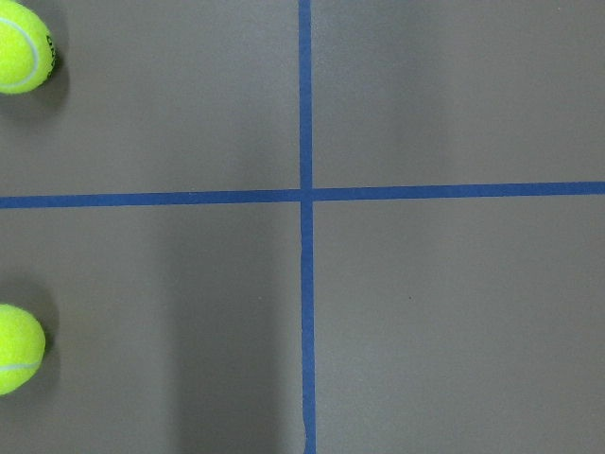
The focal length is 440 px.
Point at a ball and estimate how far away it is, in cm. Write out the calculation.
Location: (22, 333)
Edges: (22, 309), (22, 384)
Apparent size = 384 - 309 = 75 px
Physical size ≈ 5.6 cm
Distance = focal length * physical size / apparent size = 440 * 5.6 / 75 = 32.9 cm
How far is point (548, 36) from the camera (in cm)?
34.7
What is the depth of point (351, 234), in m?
0.353
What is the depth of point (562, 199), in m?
0.344
